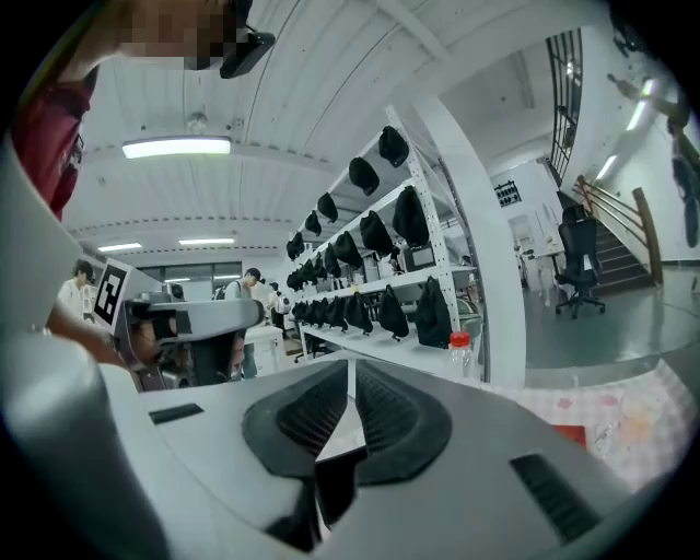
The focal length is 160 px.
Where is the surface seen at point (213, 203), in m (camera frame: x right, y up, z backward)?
(-2.552, 1.381, -2.366)

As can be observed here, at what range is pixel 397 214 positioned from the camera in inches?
26.41

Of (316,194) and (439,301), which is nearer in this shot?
(439,301)

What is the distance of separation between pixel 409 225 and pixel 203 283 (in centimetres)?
549.5

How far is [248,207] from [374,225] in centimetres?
315.0

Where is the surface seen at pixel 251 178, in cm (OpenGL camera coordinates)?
(-157.9, 156.2, -211.3)

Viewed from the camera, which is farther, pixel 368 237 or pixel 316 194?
pixel 316 194

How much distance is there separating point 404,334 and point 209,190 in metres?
3.375

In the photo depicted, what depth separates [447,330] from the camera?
21.48 inches

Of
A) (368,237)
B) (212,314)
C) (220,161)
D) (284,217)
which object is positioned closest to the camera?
(212,314)

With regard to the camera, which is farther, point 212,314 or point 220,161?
point 220,161

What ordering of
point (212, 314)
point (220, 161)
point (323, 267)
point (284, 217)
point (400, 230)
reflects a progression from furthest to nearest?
point (284, 217), point (220, 161), point (323, 267), point (400, 230), point (212, 314)

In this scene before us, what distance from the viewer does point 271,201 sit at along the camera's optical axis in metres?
2.826

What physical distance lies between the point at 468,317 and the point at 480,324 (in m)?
0.128

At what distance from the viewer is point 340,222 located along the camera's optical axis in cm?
177.9

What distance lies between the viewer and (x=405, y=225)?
0.654m

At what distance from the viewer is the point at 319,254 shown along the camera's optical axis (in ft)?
4.912

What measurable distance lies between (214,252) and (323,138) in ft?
14.166

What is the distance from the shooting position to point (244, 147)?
147.6cm

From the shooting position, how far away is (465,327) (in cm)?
72.0

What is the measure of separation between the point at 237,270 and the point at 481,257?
5408 mm

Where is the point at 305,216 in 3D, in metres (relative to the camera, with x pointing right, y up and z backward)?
(-1.080, 1.462, -3.636)

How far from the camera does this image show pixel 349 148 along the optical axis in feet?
6.307
